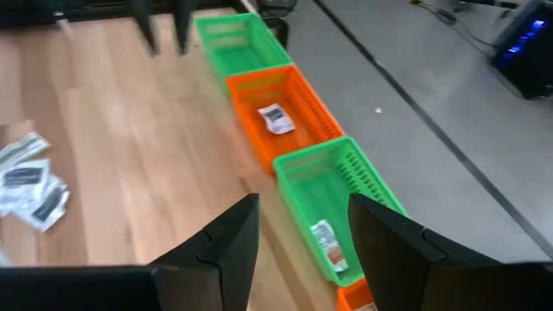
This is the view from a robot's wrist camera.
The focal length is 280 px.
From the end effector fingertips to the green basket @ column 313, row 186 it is 27 cm.
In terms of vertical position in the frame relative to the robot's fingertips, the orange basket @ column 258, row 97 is further up.
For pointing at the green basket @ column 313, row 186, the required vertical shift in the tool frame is down.
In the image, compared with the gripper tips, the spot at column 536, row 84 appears higher.
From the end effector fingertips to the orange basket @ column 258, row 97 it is 35 cm.
